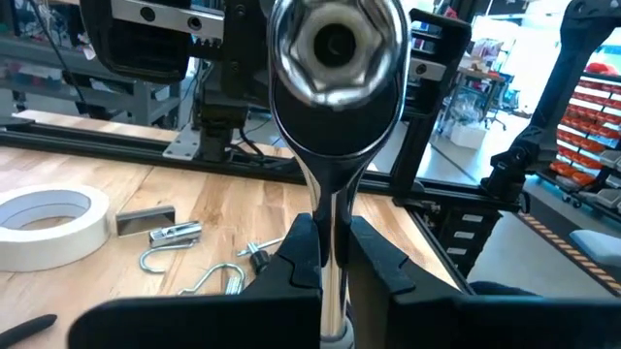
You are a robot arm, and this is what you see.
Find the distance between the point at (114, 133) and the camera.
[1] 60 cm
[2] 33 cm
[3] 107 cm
1
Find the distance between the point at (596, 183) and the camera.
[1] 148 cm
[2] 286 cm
2
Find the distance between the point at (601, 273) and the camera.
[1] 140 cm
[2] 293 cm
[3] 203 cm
3
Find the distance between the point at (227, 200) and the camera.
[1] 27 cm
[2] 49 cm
2
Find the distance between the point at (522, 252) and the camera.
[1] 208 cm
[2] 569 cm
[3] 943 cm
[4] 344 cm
1
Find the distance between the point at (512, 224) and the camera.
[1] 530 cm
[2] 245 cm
2
